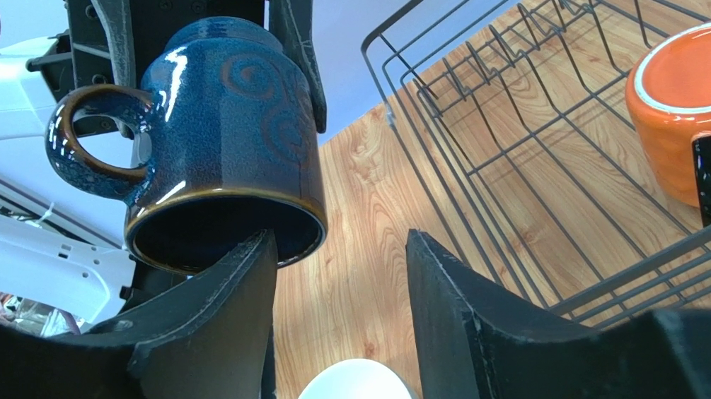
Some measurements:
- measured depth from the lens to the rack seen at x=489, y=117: 19.9 inches
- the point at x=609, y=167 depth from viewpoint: 15.2 inches
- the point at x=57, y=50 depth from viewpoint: 11.9 inches
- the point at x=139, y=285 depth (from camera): 17.7 inches
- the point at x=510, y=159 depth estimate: 17.8 inches
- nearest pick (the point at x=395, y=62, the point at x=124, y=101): The point at x=124, y=101
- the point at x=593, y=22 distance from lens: 19.4 inches
